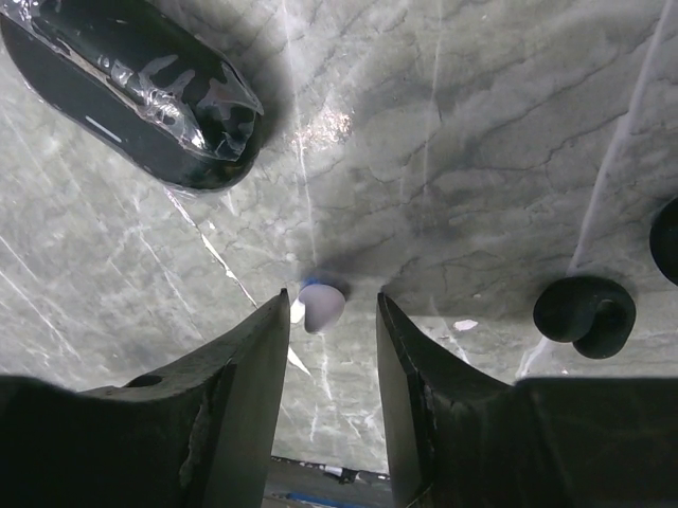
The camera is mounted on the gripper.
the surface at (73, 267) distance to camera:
208 mm
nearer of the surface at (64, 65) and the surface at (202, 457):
The surface at (202, 457)
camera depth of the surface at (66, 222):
183 mm
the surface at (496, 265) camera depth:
122 mm
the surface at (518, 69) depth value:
87 mm
